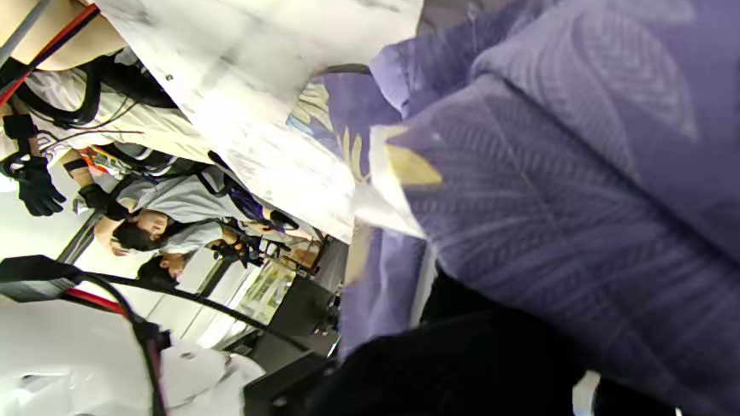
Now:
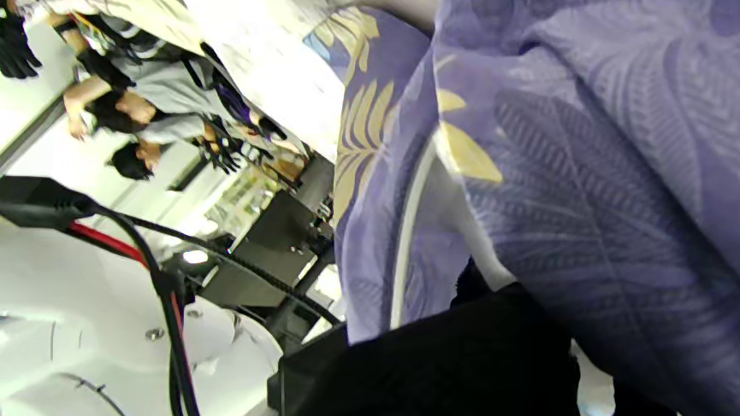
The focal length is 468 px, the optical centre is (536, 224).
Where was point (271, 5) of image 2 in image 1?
[262, 107]
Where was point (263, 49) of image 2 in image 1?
[262, 147]
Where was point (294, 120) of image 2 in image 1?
[300, 207]
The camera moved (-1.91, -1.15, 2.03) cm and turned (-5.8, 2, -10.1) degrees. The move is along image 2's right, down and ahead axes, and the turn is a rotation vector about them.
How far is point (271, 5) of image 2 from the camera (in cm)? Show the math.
Match in image 1: (262, 107)
Lens distortion: small
Corrected for the turn = (262, 107) rotated by (5.8, -2, 10.1) degrees = (260, 1)
Disparity in x = 260 − 271 = -11 px
Pixels from centre = 260 − 536 = -276 px
Depth = (focal length × move right − pixels from centre × move ahead) ÷ disparity = (468 × (-1.91) − (-276) × 2.03) ÷ (-11) = (-893.88 − (-560.28)) ÷ (-11) = -333.6 ÷ (-11) = 30.3 cm
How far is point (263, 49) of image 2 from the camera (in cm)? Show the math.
Match in image 1: (262, 147)
Lens distortion: small
Corrected for the turn = (262, 147) rotated by (5.8, -2, 10.1) degrees = (255, 44)
Disparity in x = 255 − 263 = -8 px, too small to triangulate
Depth ≈ 41.6 cm
